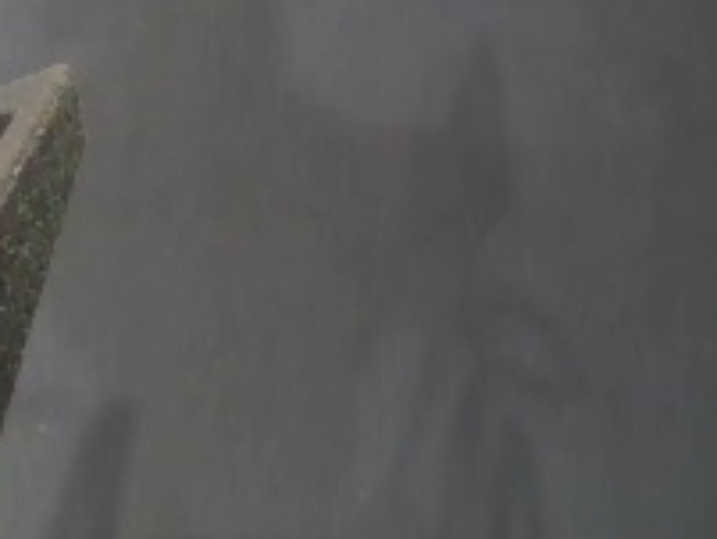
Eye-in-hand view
How far is the point at (333, 116) from me, looking through this camera?
Answer: Looks like 0.319 meters.
How far is the point at (240, 526) from me, looking through this camera?
Answer: Looks like 0.296 meters.
How far is the point at (194, 444) from me, looking through this camera?
Answer: Looks like 0.297 meters.
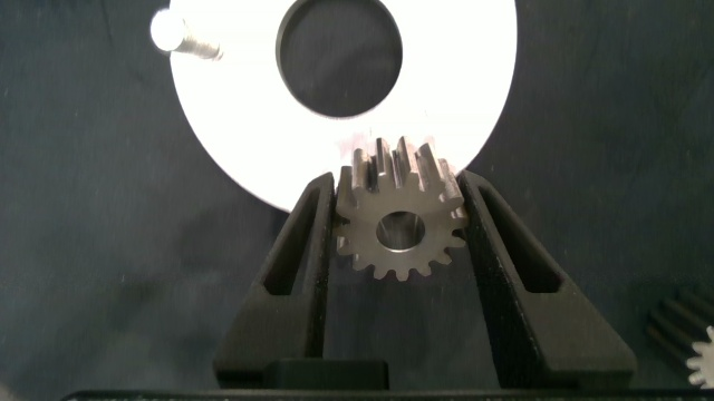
How far is the point at (341, 76) from me, looking through this camera?
Answer: Looks like 0.150 meters.
How far is the point at (351, 341) from me, looking through this camera?
Answer: Looks like 0.184 meters.
How far is the point at (483, 162) from me, looking through this camera?
Answer: Looks like 0.156 meters.
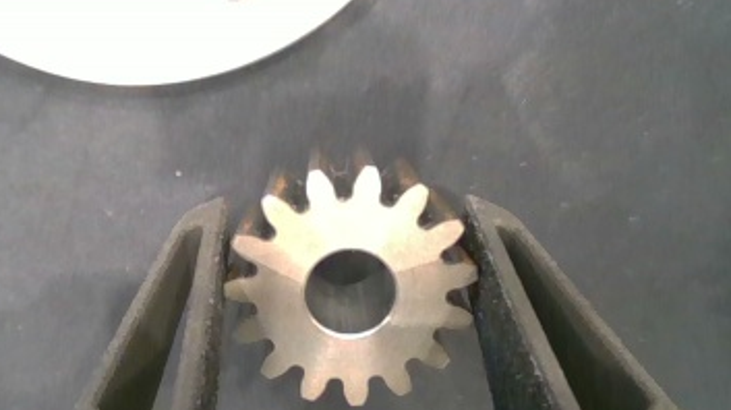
How far is the point at (705, 11) from me, looking through this camera?
Answer: Looks like 0.155 meters.
How far is the point at (247, 402) from me, looking through this camera?
Answer: Looks like 0.163 meters.
How far is the point at (446, 19) from me, looking through this camera?
Answer: Looks like 0.151 meters.
